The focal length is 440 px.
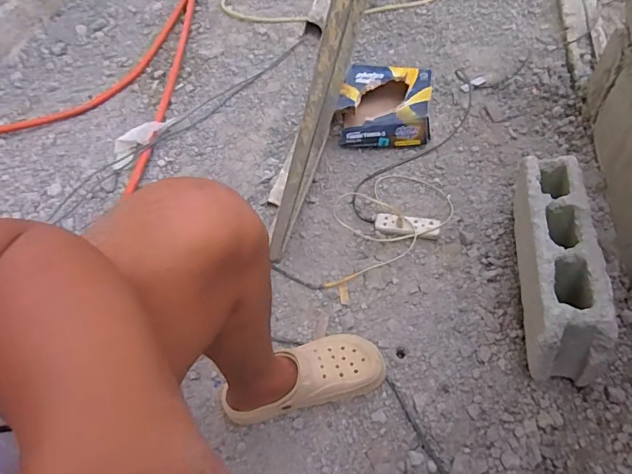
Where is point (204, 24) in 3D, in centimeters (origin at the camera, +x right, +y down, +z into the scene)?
(-42.0, -81.1, 173.7)

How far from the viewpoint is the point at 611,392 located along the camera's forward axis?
2.373 feet

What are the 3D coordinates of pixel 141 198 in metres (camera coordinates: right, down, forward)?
(-0.147, -0.032, 0.390)

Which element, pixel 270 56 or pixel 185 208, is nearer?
pixel 185 208

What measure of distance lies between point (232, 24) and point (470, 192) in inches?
45.90

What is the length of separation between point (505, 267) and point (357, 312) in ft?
1.100

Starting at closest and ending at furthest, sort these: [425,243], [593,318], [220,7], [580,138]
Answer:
[593,318], [425,243], [580,138], [220,7]

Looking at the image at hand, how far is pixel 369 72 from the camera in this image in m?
1.337

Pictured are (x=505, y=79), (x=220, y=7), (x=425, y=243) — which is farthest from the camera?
(x=220, y=7)

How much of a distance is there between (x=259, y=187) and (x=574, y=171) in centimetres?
73.5

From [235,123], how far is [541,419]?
110.2cm

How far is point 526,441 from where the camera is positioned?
70.9cm

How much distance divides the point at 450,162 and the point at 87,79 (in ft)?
4.308

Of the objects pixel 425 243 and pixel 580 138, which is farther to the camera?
pixel 580 138

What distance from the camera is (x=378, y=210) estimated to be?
41.91 inches

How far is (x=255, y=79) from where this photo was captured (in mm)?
1486

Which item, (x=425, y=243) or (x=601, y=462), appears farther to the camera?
(x=425, y=243)

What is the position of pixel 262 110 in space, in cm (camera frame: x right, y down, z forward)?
(-16.2, -39.0, 138.9)

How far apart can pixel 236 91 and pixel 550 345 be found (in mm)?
1192

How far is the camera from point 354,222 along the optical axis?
1065 mm

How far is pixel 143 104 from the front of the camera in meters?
1.482

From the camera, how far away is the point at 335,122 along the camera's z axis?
4.163 ft

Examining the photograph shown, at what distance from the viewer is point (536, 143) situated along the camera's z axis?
1.150 metres
